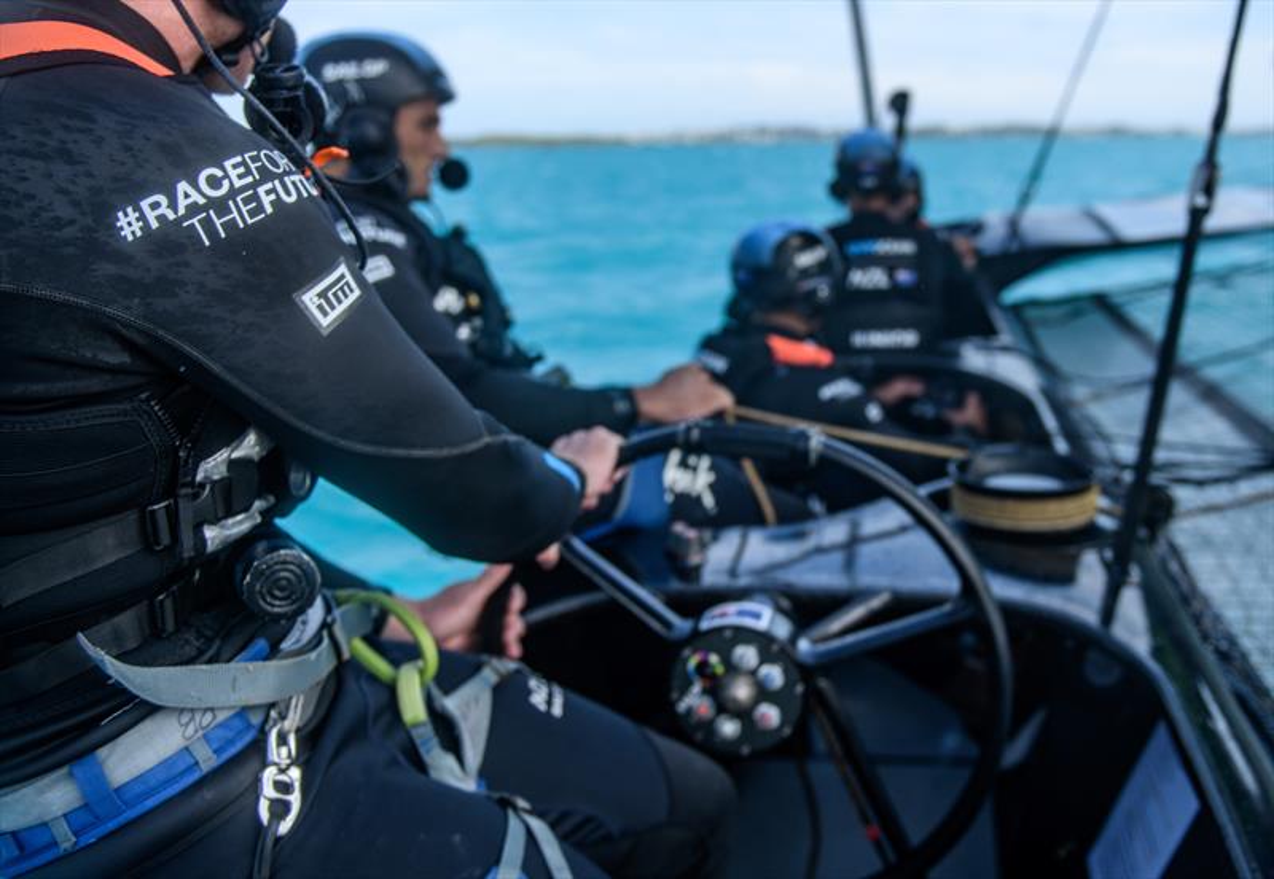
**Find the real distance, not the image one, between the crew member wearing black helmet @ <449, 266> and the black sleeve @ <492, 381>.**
1.7 feet

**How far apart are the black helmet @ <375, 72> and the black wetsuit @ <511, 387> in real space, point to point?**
2.5 feet

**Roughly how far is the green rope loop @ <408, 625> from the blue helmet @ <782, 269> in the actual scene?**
5.0 feet

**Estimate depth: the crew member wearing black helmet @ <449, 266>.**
8.8 feet

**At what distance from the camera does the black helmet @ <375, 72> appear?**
8.4 feet

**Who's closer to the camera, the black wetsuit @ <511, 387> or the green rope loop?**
The green rope loop

